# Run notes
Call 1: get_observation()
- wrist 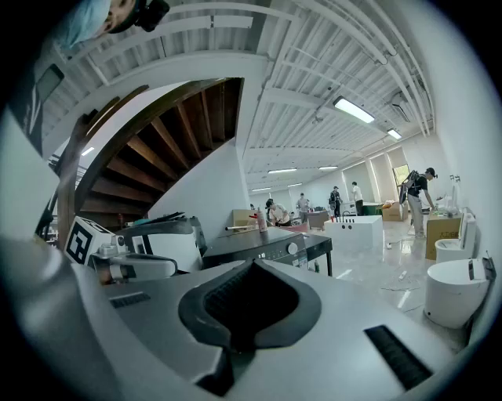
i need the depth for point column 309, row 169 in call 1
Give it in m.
~4.91 m

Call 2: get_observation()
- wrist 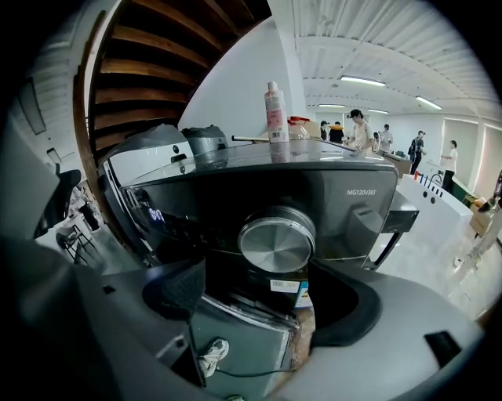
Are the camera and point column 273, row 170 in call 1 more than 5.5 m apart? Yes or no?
no

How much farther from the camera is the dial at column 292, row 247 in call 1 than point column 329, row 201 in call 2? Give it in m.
0.54 m

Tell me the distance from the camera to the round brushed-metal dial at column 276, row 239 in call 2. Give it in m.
~0.08 m

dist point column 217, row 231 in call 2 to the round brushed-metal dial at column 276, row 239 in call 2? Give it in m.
~0.07 m

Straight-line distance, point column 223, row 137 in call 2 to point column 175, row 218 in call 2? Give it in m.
~1.37 m

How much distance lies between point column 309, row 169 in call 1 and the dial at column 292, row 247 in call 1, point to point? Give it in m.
~5.18 m

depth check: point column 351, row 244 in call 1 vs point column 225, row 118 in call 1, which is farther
point column 351, row 244 in call 1

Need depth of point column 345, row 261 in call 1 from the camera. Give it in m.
~1.91 m

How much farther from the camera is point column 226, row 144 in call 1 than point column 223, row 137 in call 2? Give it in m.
0.90 m

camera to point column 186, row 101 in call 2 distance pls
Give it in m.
~1.22 m

